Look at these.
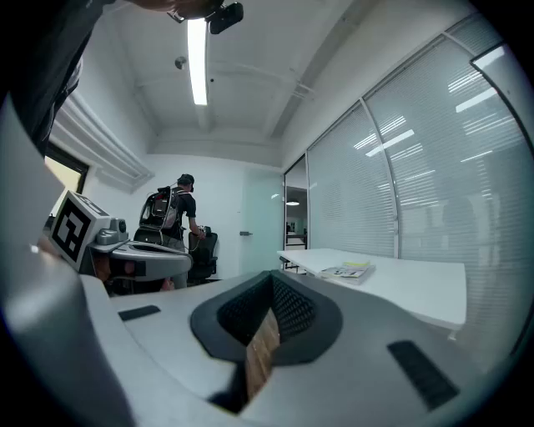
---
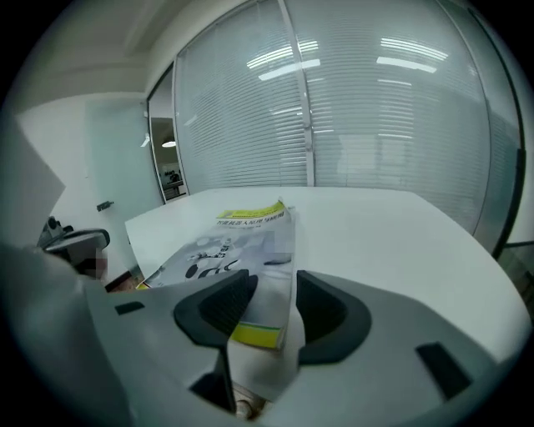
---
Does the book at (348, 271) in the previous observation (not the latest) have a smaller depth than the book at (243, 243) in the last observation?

No

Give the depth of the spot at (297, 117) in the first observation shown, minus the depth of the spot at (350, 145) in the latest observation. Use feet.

5.5 ft

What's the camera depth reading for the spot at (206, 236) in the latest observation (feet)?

0.7 ft

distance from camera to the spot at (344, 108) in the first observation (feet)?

3.3 ft

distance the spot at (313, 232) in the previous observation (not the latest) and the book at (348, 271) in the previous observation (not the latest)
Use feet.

3.7 ft

